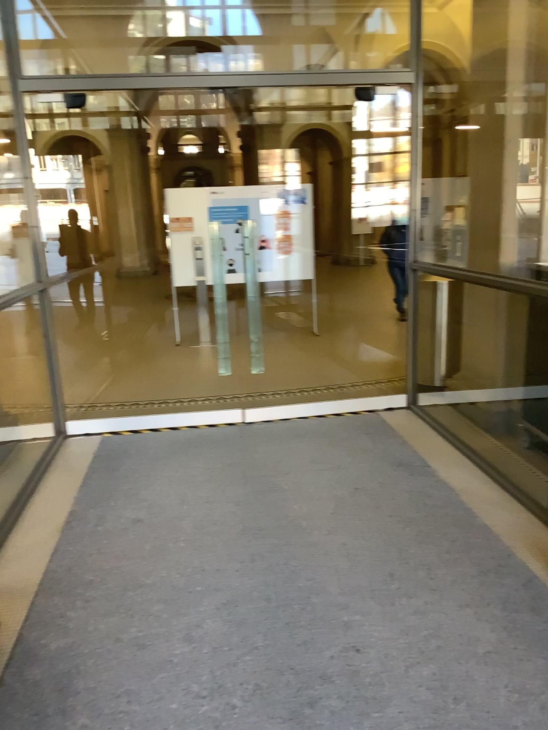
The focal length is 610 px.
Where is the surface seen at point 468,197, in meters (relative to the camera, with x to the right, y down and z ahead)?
(1.35, -1.11, 4.18)

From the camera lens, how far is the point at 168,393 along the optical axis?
16.1ft

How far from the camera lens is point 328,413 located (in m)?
4.67

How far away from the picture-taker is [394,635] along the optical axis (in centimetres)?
222

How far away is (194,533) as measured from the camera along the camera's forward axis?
3012mm

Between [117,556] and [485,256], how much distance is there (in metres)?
3.01

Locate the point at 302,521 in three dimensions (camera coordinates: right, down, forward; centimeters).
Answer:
(15, 84, 309)

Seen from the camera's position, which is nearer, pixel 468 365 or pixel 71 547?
pixel 71 547

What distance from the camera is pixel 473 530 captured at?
2.92 metres

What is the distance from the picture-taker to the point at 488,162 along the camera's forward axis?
3.98m

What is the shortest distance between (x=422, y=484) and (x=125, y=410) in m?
2.38

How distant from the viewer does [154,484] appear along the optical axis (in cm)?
357

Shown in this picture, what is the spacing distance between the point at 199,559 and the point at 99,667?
2.38 ft

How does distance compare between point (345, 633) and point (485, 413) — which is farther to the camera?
point (485, 413)

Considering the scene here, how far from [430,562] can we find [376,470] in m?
1.01

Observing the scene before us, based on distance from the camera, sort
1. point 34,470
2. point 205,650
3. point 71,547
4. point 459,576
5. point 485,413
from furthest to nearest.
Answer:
point 485,413 → point 34,470 → point 71,547 → point 459,576 → point 205,650

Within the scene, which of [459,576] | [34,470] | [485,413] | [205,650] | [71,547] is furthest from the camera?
[485,413]

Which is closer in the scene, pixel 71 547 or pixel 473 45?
pixel 71 547

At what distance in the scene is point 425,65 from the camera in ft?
14.3

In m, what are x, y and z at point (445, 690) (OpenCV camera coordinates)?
(0.56, 1.08, 1.96)

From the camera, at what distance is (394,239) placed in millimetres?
4746

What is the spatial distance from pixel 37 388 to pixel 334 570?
3288 millimetres

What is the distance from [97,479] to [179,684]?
1839 millimetres
